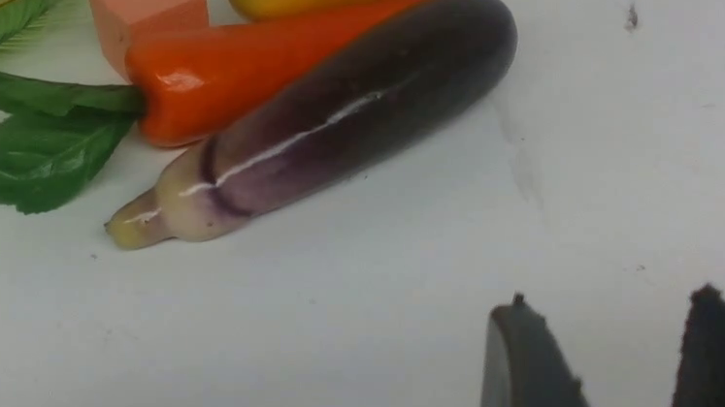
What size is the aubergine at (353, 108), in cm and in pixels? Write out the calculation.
Real span ≈ 16.4 cm
Edge pixels: (123, 249), (511, 13)
Span in pixels = √((511 − 123)² + (249 − 13)²) = 454 px
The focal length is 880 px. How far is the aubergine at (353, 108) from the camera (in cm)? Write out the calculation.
Distance from the camera = focal length × real span ÷ span in pixels = 880 × 16.4 ÷ 454 = 31.8 cm
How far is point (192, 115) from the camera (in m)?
0.309
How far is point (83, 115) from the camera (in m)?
0.304
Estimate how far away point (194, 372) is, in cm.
25.5
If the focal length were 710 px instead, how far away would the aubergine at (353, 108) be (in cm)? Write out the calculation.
Distance from the camera = focal length × real span ÷ span in pixels = 710 × 16.4 ÷ 454 = 25.6 cm
